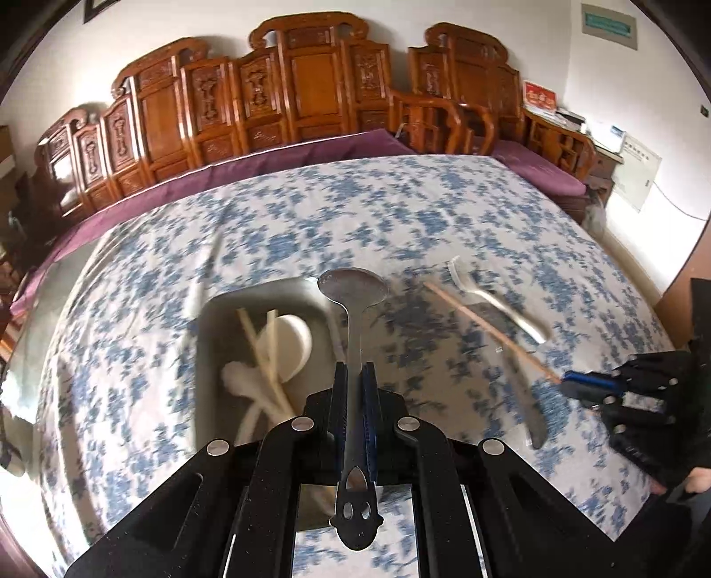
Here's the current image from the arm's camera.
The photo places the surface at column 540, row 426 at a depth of 198 mm.
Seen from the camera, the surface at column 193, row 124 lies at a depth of 843 mm.
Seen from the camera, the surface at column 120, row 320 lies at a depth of 288 mm.
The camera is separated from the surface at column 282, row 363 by 233 mm.
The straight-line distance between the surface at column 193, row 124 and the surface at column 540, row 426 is 1405 mm.
